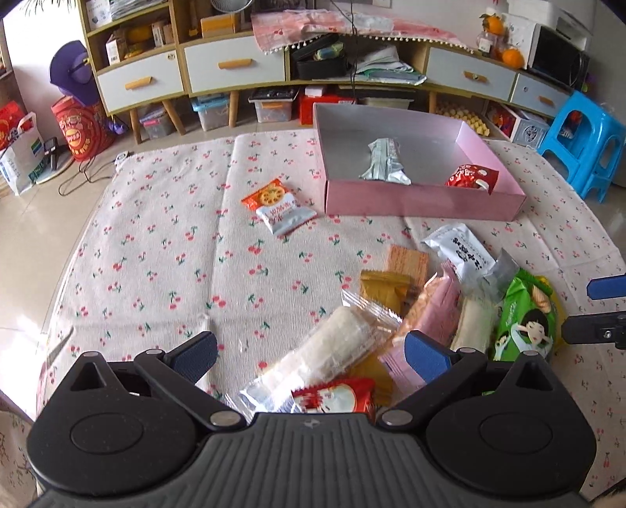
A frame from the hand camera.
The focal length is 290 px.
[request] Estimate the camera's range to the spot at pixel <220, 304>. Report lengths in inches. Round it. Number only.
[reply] 9
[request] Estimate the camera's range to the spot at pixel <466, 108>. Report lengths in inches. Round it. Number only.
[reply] 47
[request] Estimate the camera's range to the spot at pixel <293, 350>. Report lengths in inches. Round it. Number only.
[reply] 8
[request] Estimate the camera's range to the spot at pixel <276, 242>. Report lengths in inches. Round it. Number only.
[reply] 11
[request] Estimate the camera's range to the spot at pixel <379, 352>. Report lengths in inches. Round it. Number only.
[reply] 7
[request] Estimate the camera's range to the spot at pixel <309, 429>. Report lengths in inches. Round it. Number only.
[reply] 2
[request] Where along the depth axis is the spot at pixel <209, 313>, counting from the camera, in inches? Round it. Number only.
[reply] 9
